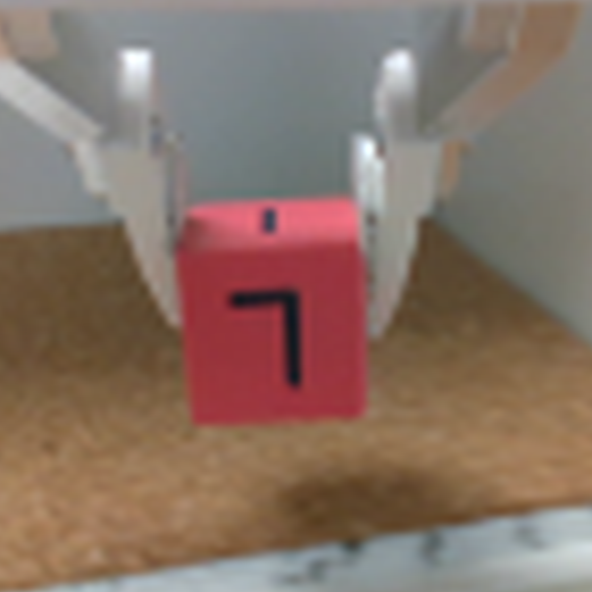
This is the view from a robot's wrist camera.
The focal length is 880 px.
| dist the pink block seen at 270,312 to point 29,204 (cm) | 37.0 |
| farther target (point 4,587, the pink block seen at 270,312) | point 4,587 |
| point 37,220 depth (from camera) (cm) | 49.8 |
| Distance (point 37,220, point 4,496) (cm) | 28.6 |
| point 4,496 distance to camera (cm) | 23.8 |
| viewer distance to point 245,170 (cm) | 52.7 |
